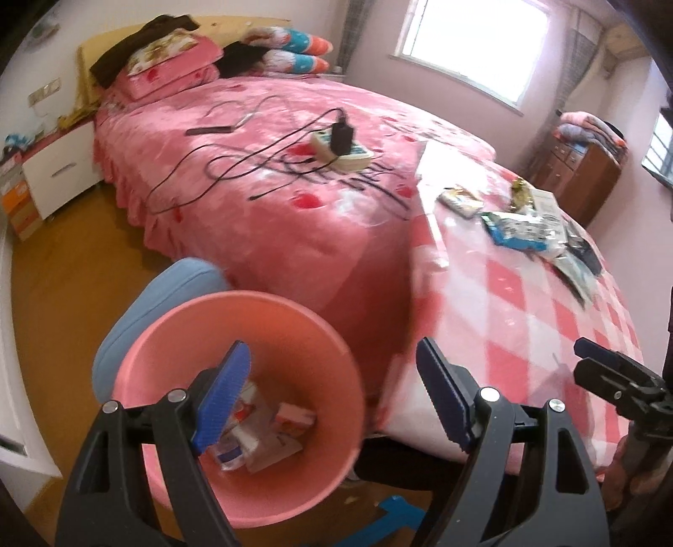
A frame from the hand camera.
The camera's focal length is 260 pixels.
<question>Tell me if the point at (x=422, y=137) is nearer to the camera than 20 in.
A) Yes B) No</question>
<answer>B)</answer>
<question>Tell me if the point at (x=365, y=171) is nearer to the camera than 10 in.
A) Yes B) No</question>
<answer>B)</answer>
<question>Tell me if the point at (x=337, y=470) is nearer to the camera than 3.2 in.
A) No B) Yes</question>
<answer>A)</answer>
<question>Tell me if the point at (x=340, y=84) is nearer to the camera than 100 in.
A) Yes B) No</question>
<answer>A)</answer>
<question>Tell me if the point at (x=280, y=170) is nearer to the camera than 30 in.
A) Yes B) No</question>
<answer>A)</answer>
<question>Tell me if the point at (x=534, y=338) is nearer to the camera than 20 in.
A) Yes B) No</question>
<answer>A)</answer>
